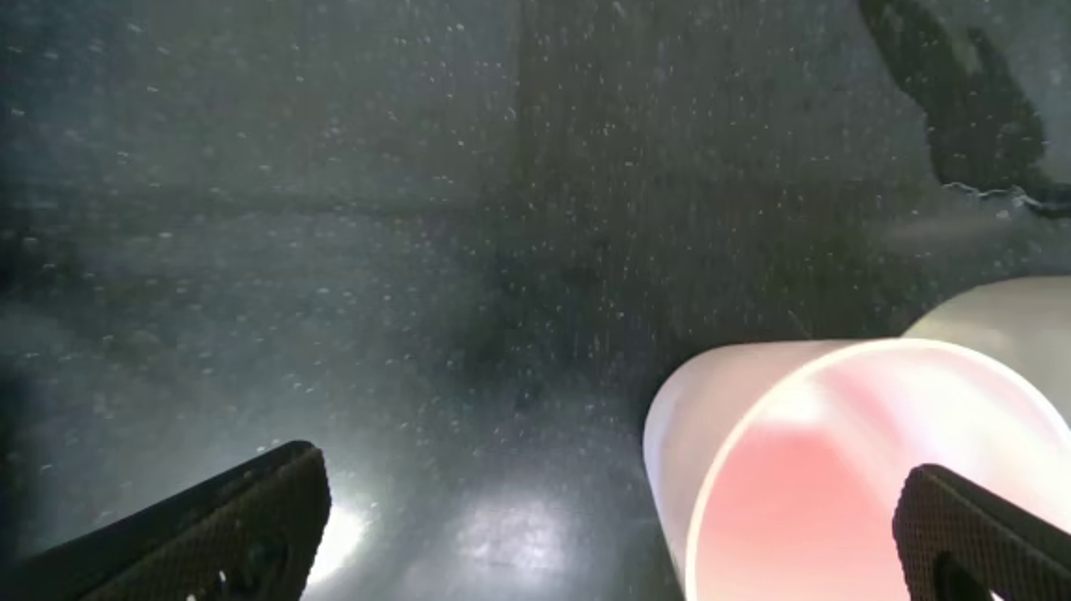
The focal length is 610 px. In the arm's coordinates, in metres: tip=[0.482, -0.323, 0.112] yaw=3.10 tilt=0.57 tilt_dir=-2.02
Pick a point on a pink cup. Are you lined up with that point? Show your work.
Pink cup: at (794, 425)
Spot straight below the gripper: (530, 441)
Error right in the picture ~ 0.078 m
Error up in the picture ~ 0.006 m
Picture right, in the arm's axes = (cos(yaw), sin(yaw)) = (cos(3.10), sin(3.10)) = (-0.999, 0.042)
Picture up, in the arm's axes = (-sin(yaw), cos(yaw)) = (-0.042, -0.999)
Move = error right * picture right + error up * picture up = 0.078 * (-0.999, 0.042) + 0.006 * (-0.042, -0.999) = (-0.078, -0.003) m
New position = tip + move = (0.482, -0.323) + (-0.078, -0.003) = (0.404, -0.326) m
Distance to move = sqrt((-0.078)**2 + (-0.003)**2) = 0.078 m
Lined up (within 0.02 m)? 0.078 >= 0.02, so no
